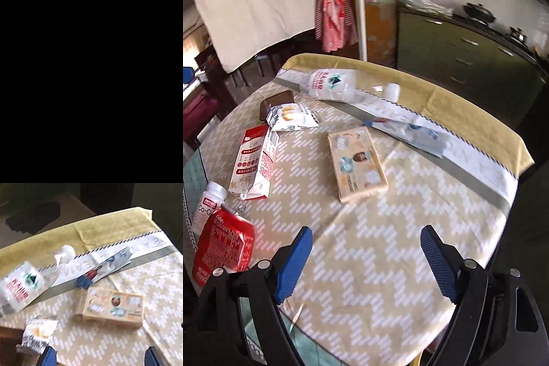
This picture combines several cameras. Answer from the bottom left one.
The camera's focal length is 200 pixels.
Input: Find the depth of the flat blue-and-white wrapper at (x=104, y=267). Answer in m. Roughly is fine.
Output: 0.36 meters
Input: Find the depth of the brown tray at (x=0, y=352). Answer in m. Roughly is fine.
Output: 0.29 meters
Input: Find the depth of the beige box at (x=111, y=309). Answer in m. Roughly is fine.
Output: 0.34 meters
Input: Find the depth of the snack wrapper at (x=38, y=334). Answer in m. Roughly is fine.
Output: 0.27 meters
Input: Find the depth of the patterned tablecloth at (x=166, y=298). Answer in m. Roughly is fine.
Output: 0.37 meters
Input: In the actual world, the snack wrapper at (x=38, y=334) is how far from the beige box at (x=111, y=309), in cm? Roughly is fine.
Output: 13 centimeters
